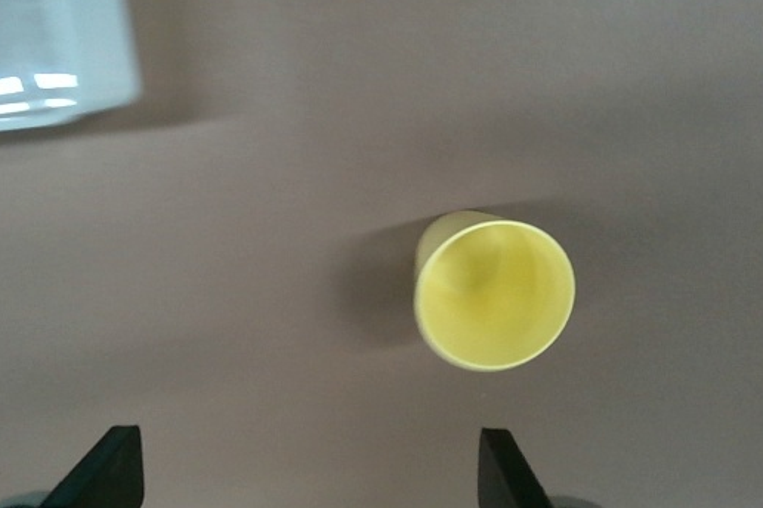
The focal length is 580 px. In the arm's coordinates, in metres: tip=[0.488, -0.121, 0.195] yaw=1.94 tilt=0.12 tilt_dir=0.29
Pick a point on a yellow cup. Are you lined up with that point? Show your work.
Yellow cup: at (494, 279)
Spot straight below the gripper: (332, 279)
Gap right in the picture ≈ 0.101 m
Gap up in the picture ≈ 0.000 m
Picture right, in the arm's axes = (cos(yaw), sin(yaw)) = (cos(1.94), sin(1.94)) = (-0.361, 0.933)
Picture up, in the arm's axes = (-sin(yaw), cos(yaw)) = (-0.933, -0.361)
Move = gap right × picture right + gap up × picture up = 0.101 × (-0.361, 0.933) + 0.000 × (-0.933, -0.361) = (-0.036, 0.094) m
New position = tip + move = (0.488, -0.121) + (-0.036, 0.094) = (0.452, -0.027) m
Distance to move = √((-0.036)² + 0.094²) = 0.101 m
Lined up (within 0.02 m)? 0.101 ≥ 0.02, so no
